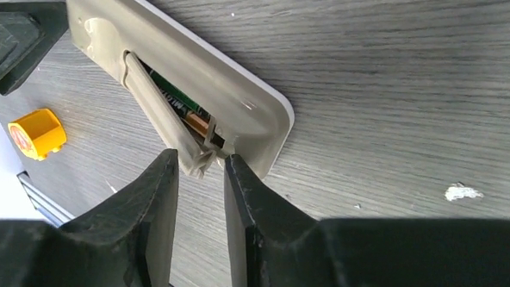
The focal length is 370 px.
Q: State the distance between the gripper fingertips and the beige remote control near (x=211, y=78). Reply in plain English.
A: Straight-line range from the fingertips to the beige remote control near (x=211, y=78): 1.3 in.
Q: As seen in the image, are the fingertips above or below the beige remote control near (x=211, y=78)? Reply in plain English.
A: In the image, the fingertips are below the beige remote control near (x=211, y=78).
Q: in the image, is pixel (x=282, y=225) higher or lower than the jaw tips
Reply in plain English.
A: Pixel (x=282, y=225) is lower in the image.
